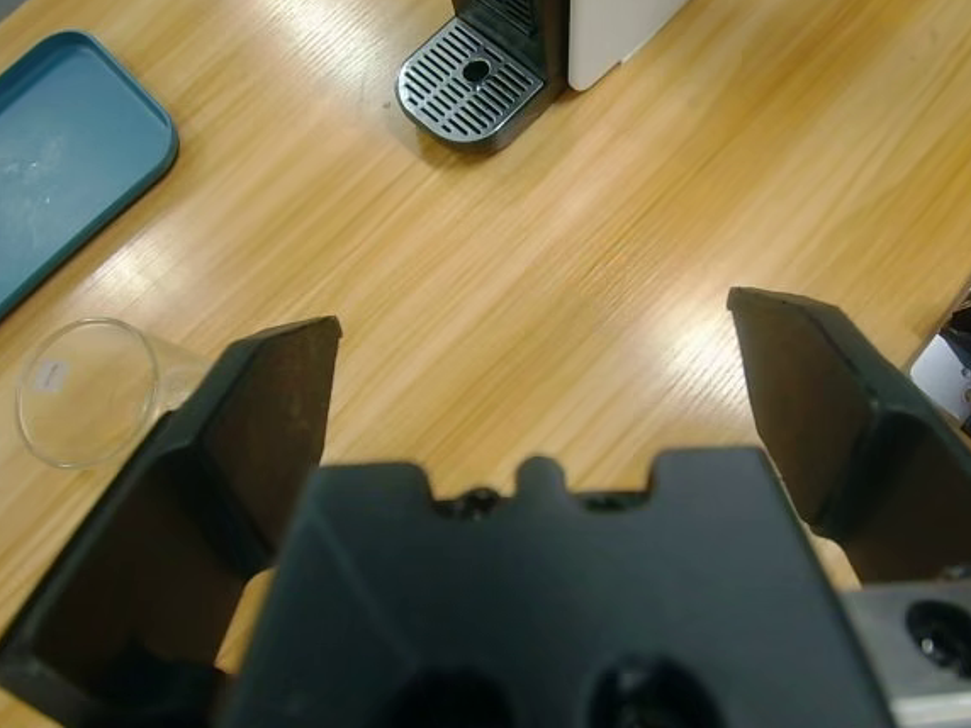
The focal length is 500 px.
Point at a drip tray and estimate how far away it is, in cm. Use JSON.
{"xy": [462, 87], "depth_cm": 32.8}
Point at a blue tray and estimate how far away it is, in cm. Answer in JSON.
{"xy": [77, 141], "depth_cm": 35.2}
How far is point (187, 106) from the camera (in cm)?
36.0
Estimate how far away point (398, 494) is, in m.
0.06
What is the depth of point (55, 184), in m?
0.35
